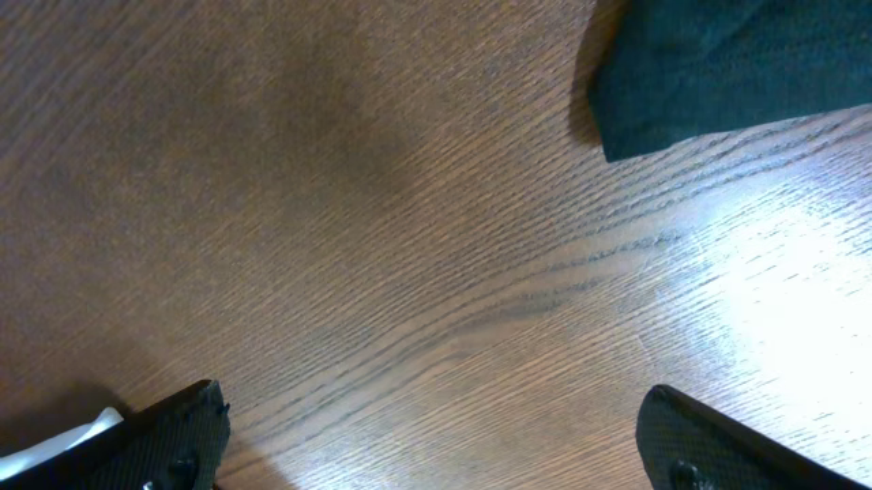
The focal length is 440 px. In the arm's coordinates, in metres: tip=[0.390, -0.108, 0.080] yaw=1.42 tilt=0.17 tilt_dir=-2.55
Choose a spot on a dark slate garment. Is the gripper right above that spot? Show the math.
Dark slate garment: at (722, 66)
Where the gripper would land: (457, 264)
Gap right in the picture ≈ 0.084 m
Gap up in the picture ≈ 0.074 m
Picture right, in the arm's axes = (cos(yaw), sin(yaw)) = (cos(1.42), sin(1.42)) = (0.150, 0.989)
Picture up, in the arm's axes = (-sin(yaw), cos(yaw)) = (-0.989, 0.150)
Move = gap right × picture right + gap up × picture up = 0.084 × (0.150, 0.989) + 0.074 × (-0.989, 0.150) = (-0.061, 0.094) m
Goal = tip + move = (0.390, -0.108) + (-0.061, 0.094) = (0.329, -0.014) m
Length of the move = √((-0.061)² + 0.094²) = 0.112 m
Lined up (within 0.02 m)? 0.112 ≥ 0.02, so no
